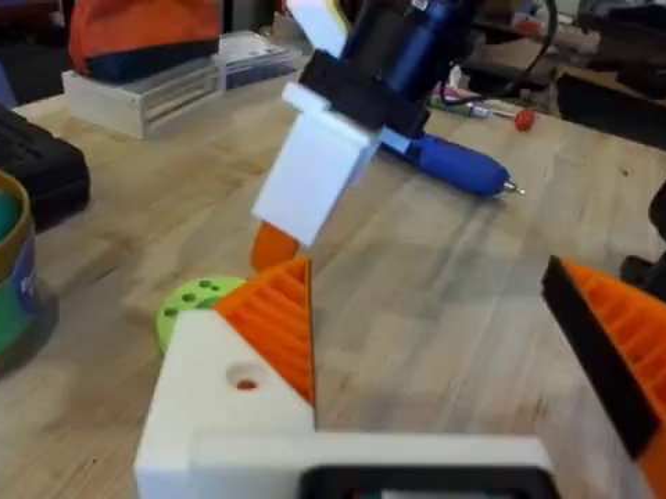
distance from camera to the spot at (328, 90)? 26 centimetres
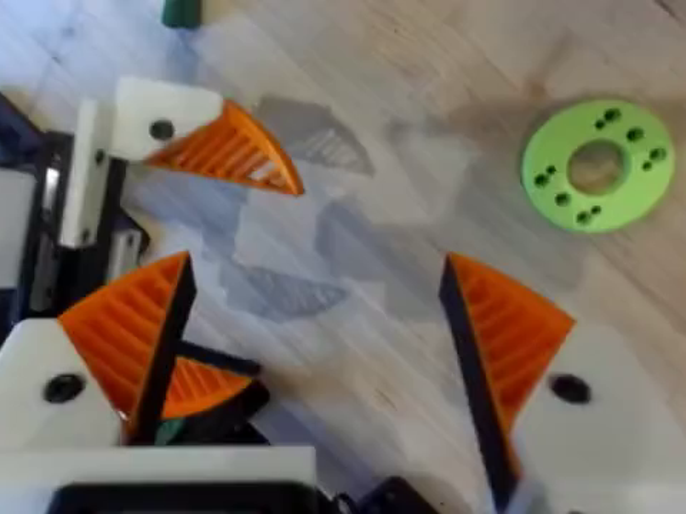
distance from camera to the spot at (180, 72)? 41 centimetres
